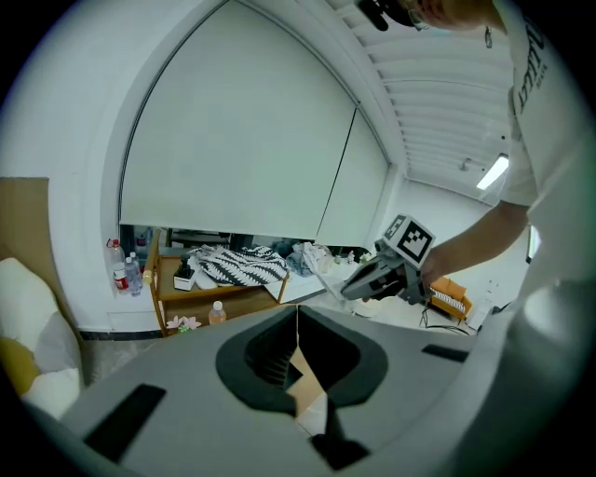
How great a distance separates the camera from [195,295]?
1.515ft

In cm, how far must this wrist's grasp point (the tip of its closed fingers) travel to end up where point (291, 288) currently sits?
135.6

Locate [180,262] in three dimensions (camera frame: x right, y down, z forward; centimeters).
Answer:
(-60.7, 12.5, 59.4)

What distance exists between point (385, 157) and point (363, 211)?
1.267 metres

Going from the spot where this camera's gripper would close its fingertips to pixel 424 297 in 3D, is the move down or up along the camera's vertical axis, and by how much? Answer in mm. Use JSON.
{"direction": "down", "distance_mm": 63}

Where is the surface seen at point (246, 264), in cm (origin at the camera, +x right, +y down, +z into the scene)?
(-28.7, 14.4, 74.3)

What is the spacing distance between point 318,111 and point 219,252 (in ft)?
4.766

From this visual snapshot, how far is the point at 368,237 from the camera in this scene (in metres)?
2.932

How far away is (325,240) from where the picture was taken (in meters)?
1.886

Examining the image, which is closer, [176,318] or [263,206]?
[176,318]

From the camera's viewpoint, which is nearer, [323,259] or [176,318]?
[176,318]

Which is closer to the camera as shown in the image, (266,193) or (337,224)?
(266,193)

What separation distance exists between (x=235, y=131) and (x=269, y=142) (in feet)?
0.879

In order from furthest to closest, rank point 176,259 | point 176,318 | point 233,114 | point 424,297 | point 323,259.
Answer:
point 323,259 > point 233,114 > point 176,259 > point 176,318 > point 424,297

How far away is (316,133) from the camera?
1153 millimetres

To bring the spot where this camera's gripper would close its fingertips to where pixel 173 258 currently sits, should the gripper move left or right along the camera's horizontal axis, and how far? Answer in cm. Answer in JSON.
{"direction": "left", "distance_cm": 66.5}

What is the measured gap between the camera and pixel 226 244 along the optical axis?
143.5 centimetres

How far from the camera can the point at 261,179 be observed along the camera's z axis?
100.5 centimetres

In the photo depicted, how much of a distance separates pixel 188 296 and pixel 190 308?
0.283 meters

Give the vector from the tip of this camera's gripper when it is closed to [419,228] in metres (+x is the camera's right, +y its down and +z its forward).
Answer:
(0.191, -0.069, 0.080)

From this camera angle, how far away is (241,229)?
1054 millimetres

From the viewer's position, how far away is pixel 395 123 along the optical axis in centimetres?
162.3

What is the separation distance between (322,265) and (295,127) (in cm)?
146.0

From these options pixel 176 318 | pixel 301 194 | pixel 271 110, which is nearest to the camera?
pixel 176 318

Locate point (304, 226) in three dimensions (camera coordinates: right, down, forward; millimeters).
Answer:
(71, -121, 1518)

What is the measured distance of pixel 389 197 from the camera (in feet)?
8.685

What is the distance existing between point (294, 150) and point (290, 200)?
0.444 m
